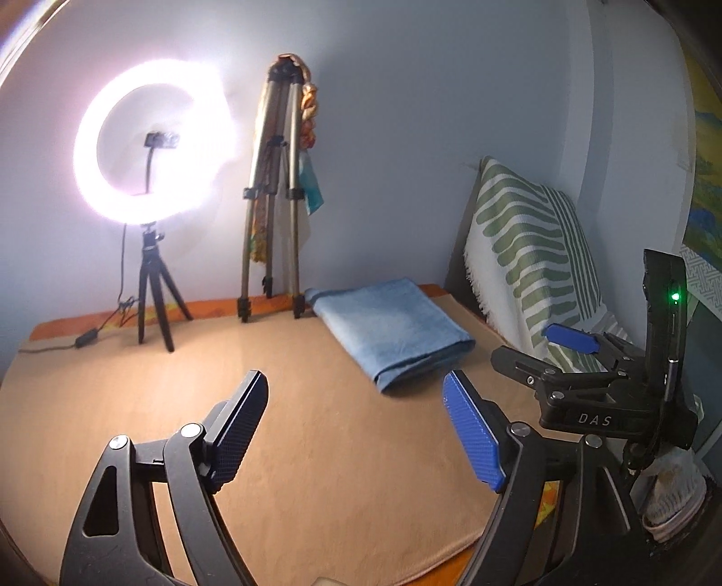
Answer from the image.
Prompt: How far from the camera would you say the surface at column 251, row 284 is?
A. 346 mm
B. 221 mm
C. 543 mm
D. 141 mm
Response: C

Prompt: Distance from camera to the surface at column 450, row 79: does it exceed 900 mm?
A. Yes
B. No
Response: B

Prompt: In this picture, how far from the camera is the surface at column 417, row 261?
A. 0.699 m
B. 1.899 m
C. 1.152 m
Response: A

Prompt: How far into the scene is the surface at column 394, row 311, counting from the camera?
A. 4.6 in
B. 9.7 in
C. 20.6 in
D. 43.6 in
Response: C

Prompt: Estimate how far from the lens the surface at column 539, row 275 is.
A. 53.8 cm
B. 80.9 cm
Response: A

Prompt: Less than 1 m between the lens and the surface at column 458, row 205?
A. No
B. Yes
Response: B

